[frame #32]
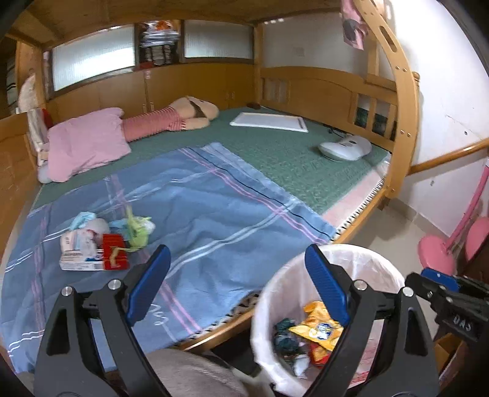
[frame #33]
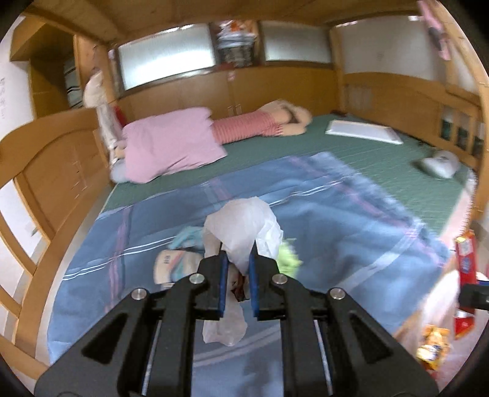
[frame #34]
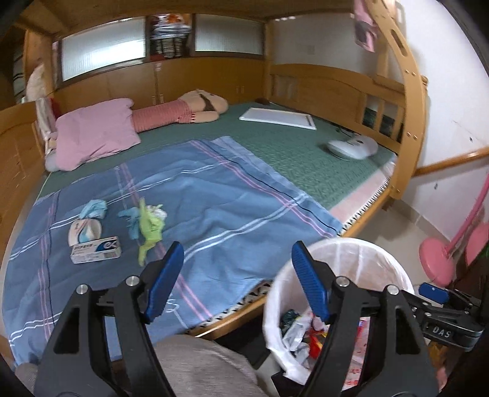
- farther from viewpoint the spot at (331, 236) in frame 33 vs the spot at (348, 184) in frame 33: the spot at (348, 184) in frame 33
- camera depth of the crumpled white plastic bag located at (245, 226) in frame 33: 111 millimeters
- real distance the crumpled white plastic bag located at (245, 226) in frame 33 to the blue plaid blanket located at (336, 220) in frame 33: 387 millimeters
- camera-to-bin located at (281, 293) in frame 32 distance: 288 millimeters
